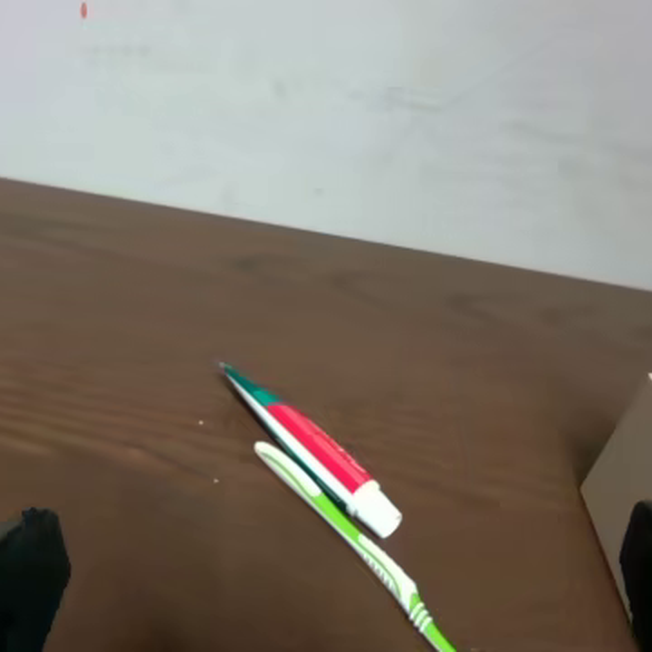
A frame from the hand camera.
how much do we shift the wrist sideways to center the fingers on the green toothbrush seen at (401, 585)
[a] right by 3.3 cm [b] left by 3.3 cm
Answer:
a
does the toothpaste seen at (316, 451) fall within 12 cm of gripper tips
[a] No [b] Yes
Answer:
a
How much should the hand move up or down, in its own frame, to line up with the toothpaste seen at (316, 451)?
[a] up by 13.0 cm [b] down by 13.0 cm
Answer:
b
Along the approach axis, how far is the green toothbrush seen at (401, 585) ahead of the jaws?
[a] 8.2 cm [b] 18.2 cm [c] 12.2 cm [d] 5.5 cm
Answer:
c
